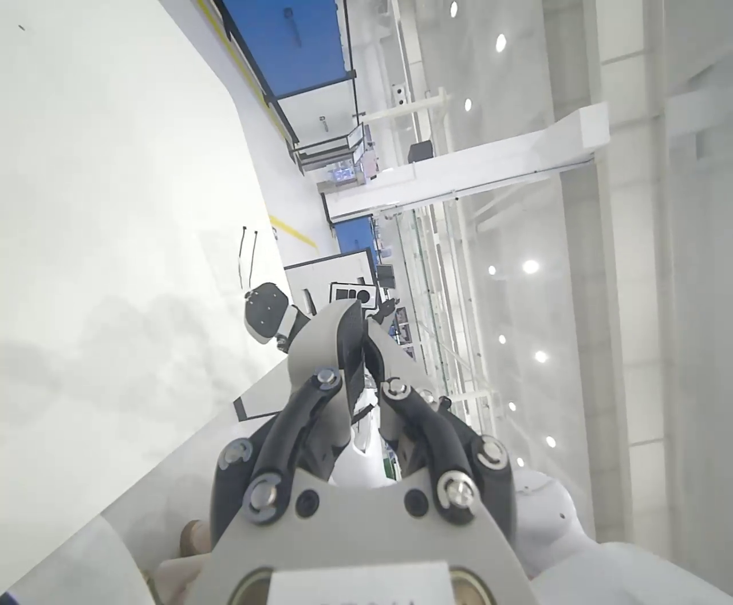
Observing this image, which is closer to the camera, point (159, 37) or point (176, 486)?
point (159, 37)

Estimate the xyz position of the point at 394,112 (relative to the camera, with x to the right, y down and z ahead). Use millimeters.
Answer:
(483, -2536, 3349)

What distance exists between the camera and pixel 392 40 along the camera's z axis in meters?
3.640

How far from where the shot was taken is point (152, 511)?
727 millimetres

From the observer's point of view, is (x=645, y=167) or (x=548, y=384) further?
(x=548, y=384)

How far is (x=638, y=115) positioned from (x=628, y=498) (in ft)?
13.175

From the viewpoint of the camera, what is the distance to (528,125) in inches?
116.91

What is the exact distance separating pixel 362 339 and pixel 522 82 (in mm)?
4261

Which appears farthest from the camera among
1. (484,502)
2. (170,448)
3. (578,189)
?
(578,189)

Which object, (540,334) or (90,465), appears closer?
(90,465)

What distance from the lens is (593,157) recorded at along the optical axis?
101.87 inches

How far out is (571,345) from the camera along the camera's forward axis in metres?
3.085

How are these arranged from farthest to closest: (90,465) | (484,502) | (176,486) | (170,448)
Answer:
(176,486) → (170,448) → (90,465) → (484,502)

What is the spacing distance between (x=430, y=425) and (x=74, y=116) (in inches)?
14.00

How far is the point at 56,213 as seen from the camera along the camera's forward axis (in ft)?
0.628

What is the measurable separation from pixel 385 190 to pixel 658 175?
8.517 feet

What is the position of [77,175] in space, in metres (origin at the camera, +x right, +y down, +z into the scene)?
(-0.231, -0.107, 0.211)

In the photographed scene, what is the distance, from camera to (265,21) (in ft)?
5.581

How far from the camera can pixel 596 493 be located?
10.474ft

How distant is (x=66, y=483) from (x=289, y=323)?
18.0 centimetres

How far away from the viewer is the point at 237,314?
1.289 feet

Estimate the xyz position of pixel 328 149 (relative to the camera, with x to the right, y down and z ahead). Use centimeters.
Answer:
(-30.5, -163.9, 267.9)

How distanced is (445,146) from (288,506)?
4537 mm
